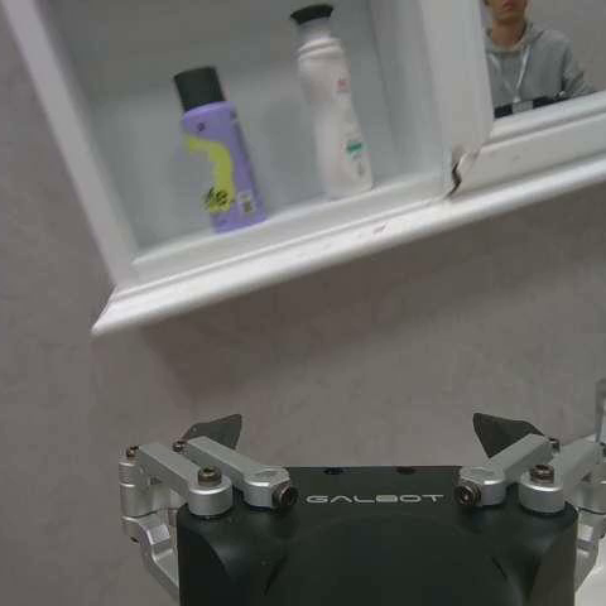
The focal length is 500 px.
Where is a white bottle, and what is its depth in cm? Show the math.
Position in the image: (332, 105)
Edge pixels: (309, 105), (351, 95)
Size in pixels = √((351 − 309)² + (105 − 95)²) = 43 px
Actual size ≈ 3.5 cm
Depth = focal length × actual size / size in pixels = 500 × 3.5 / 43 = 40.7 cm
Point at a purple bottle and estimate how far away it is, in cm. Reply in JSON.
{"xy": [220, 152], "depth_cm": 37.6}
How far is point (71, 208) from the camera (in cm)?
43.7
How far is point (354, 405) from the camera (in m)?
0.561
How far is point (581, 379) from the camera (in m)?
0.652
